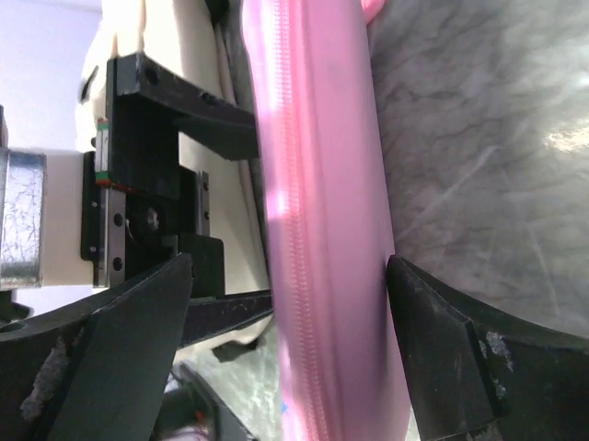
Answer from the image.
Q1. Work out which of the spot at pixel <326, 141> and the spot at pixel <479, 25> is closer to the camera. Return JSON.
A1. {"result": "spot at pixel <326, 141>"}

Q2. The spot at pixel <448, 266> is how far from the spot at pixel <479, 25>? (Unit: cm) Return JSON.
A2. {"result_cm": 10.4}

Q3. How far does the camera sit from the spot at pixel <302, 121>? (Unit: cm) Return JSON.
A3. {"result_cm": 11.2}

